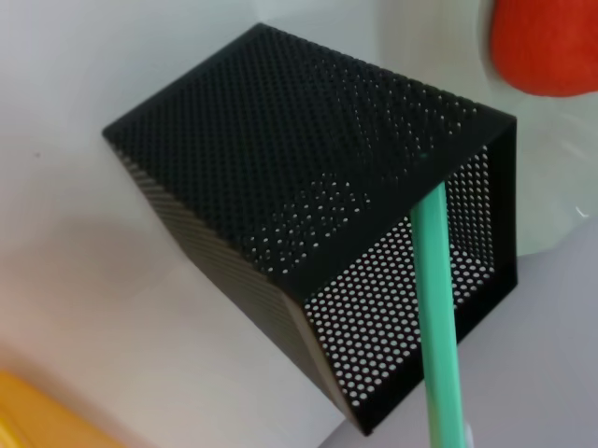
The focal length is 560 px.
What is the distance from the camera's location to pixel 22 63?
0.164 m

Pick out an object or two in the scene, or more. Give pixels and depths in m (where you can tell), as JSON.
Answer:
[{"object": "green stick", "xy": [439, 309]}, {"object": "pen holder", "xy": [308, 168], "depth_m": 0.145}]

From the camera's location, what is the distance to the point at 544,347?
0.400 metres

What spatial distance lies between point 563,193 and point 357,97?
236 mm

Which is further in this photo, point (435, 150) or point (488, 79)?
point (488, 79)

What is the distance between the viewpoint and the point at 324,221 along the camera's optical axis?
13.1 cm

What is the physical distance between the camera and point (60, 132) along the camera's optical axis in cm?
18.0

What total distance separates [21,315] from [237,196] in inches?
4.20

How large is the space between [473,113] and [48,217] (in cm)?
13.9

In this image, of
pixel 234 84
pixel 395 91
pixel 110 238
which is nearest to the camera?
pixel 395 91

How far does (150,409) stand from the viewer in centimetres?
26.4

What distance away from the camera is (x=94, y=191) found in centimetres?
19.6

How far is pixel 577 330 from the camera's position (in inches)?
15.75

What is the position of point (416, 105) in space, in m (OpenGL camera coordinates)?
(0.029, 0.032, -0.150)

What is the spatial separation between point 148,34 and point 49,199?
63 millimetres

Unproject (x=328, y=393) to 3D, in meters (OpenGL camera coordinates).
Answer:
(0.007, -0.048, -0.163)

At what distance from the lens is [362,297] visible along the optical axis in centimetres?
19.4

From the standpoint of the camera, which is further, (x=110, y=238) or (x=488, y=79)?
(x=488, y=79)
